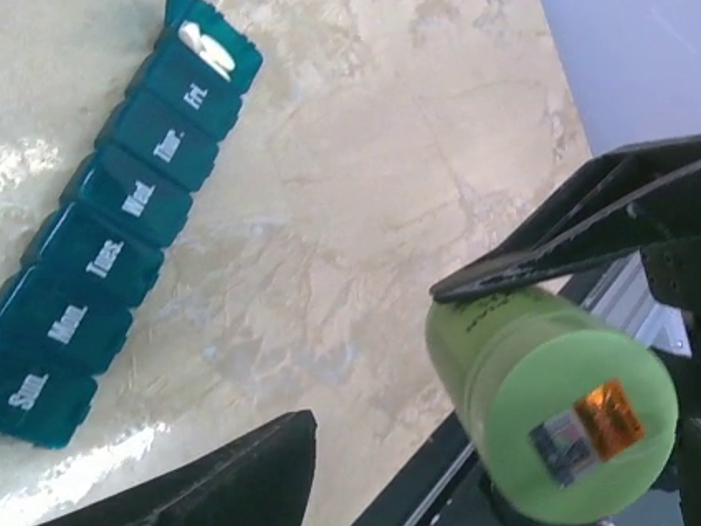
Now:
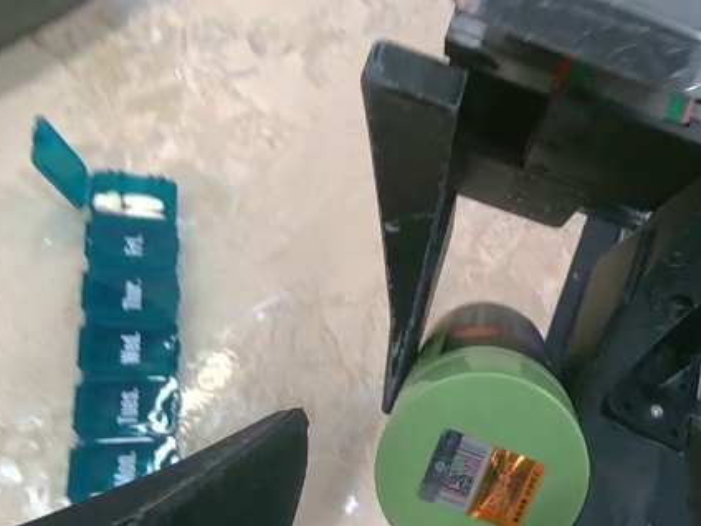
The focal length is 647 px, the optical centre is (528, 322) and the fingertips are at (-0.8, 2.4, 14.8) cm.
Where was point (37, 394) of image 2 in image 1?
[4, 180]
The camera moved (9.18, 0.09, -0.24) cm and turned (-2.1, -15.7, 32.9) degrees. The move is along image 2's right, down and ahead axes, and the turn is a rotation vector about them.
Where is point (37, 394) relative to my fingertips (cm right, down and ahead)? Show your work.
Match in image 1: (4, 180)
Lens distortion: small
With the camera's turn undone = (4, 180) rotated by (2.1, 15.7, -32.9) degrees = (242, 396)
Disparity in x = 242 − 37 = 205 px
Pixels from centre = 242 − 528 = -286 px
Depth = (focal length × move right − pixels from centre × move ahead) / disparity = (647 × 9.18 − (-286) × (-0.24)) / 205 = (5939.46 − 68.64) / 205 = 5870.82 / 205 = 28.6 cm
Right of the camera ≈ -22.0 cm
Down from the camera ≈ 3.2 cm
From the fingertips = (right, down, depth) − fingertips = (-22.0, 3.2, 28.6) − (-0.8, 2.4, 14.8) = (-21.2, 0.8, 13.8) cm
If I closed now, would that point be between the fingertips? no
